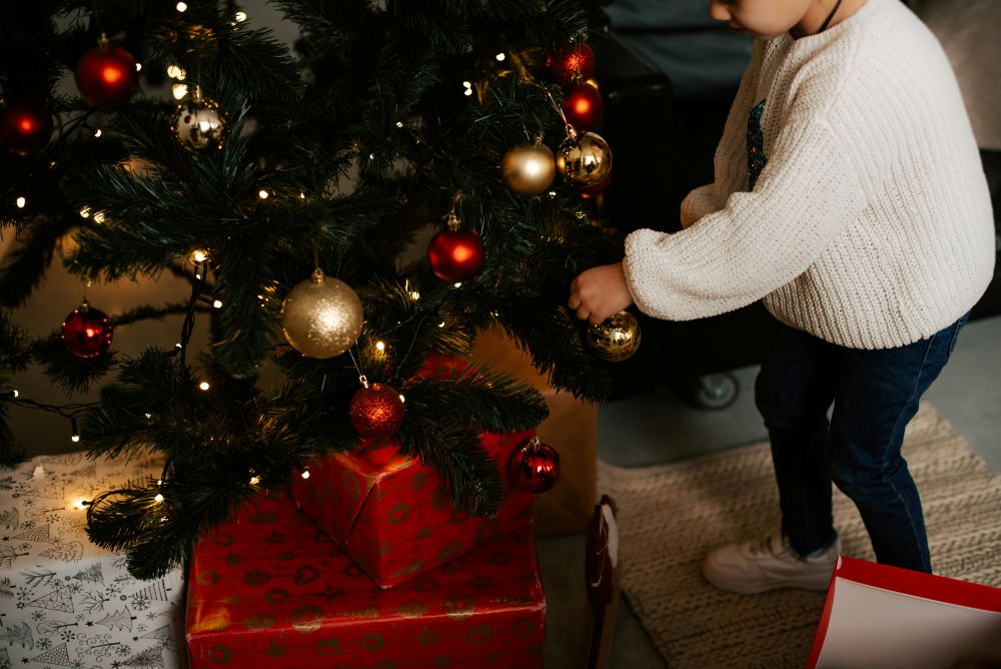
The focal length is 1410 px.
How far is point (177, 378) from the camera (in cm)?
159.6
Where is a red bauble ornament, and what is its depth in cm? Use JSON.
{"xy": [106, 75], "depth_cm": 137.0}
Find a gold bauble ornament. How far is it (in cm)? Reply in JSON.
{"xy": [321, 316], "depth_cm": 137.2}
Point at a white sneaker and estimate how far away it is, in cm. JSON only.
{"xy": [769, 566], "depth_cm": 188.1}
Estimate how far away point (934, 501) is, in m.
2.05
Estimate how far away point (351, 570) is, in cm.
167.3
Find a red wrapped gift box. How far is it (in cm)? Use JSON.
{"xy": [404, 508], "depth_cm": 161.7}
